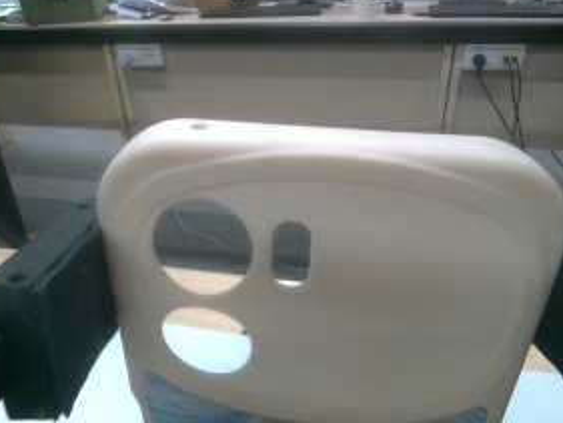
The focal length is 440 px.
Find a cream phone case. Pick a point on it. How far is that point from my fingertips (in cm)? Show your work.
Where the fingertips would meet: at (305, 208), depth ≈ 11.2 cm
Cream phone case: at (407, 273), depth ≈ 7.4 cm
Ahead = object depth - fingertip depth = 7.4 - 11.2 = -3.8 cm
Right of the fingertips ≈ 1.4 cm
Down from the fingertips ≈ 0.9 cm
Distance = √(ahead² + right² + down²) = √((-3.8)² + 1.4² + 0.9²) = 4.1 cm
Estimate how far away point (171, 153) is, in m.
0.073
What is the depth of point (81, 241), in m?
0.076
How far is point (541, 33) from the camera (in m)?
1.068
